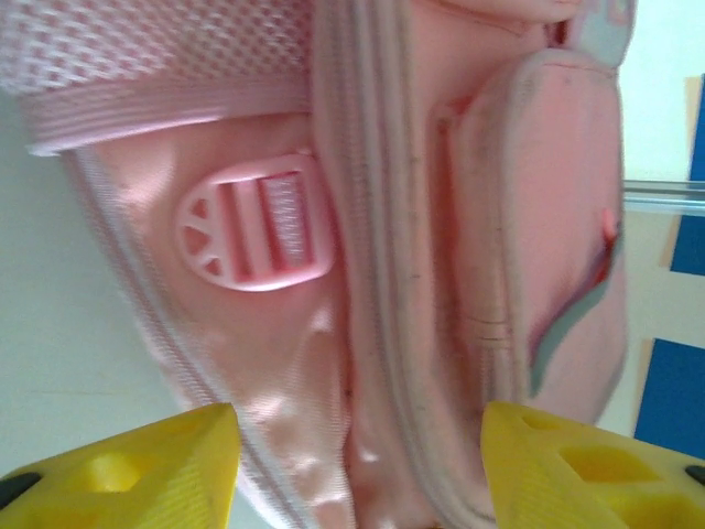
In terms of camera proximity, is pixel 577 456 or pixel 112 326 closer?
pixel 577 456

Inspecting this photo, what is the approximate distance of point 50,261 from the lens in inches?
4.95

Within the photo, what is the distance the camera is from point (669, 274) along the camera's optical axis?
2.240 ft

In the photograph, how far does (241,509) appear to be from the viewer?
19.6cm

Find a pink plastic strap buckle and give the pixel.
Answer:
[256, 234]

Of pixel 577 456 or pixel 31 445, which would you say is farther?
pixel 31 445

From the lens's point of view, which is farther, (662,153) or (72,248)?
(662,153)

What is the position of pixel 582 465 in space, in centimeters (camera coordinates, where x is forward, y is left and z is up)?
(7.1, -3.8, -3.3)

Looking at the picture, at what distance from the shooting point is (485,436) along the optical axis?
9.1 centimetres

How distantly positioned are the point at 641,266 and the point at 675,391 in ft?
0.655

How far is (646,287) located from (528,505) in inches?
30.20

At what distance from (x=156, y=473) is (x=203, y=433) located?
0.041 feet

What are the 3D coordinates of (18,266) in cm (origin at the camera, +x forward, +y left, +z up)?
(12.0, 9.4, -0.1)

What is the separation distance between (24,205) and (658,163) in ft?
2.590

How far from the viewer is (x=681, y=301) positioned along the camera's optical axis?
0.664 m

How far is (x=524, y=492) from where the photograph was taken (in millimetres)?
71

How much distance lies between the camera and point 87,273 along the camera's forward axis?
0.440ft

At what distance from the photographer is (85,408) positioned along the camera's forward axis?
140 mm
